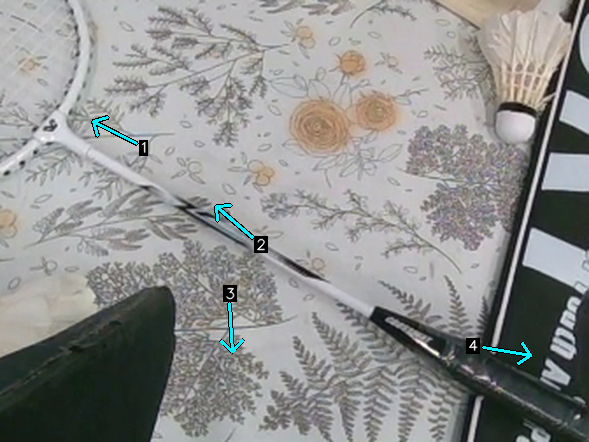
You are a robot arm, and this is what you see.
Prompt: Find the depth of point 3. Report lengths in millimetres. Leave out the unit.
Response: 388

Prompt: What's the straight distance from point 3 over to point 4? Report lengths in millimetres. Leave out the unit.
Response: 178

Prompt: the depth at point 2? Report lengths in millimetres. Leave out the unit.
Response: 417

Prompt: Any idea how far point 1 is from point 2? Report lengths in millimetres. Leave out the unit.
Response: 88

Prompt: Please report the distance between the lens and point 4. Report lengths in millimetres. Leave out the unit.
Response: 402

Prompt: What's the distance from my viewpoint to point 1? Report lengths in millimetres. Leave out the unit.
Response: 422

